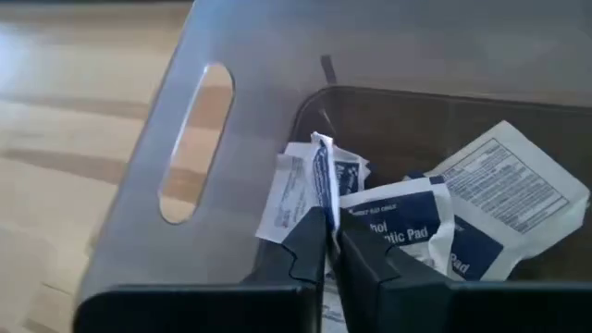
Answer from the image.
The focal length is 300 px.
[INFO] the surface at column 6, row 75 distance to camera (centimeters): 25.3
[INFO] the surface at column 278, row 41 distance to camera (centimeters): 18.4
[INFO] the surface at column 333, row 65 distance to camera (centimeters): 16.9
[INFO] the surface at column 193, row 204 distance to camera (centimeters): 16.7
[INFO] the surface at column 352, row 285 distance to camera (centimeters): 7.5
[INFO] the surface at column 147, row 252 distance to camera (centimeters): 16.6
